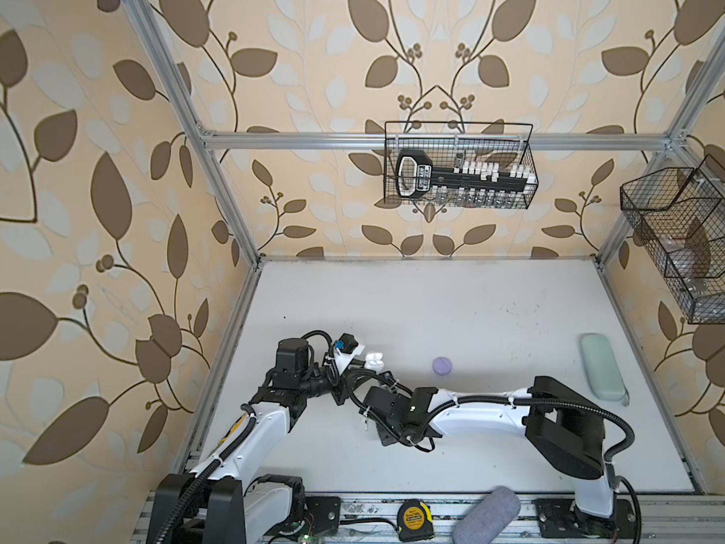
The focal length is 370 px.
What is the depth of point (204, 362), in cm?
99.8
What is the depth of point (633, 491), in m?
0.707
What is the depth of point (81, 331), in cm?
62.5
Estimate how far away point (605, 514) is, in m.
0.612
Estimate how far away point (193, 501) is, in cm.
44.6
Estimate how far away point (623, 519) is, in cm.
74.2
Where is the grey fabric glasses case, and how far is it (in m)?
(488, 520), 0.715 m
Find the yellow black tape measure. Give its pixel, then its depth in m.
(415, 518), 0.724 m
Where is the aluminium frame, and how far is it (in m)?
(276, 519), 0.604 m
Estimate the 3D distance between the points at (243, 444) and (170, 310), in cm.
51.0
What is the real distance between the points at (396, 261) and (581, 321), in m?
0.601
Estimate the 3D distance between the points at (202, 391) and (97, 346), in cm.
37.5
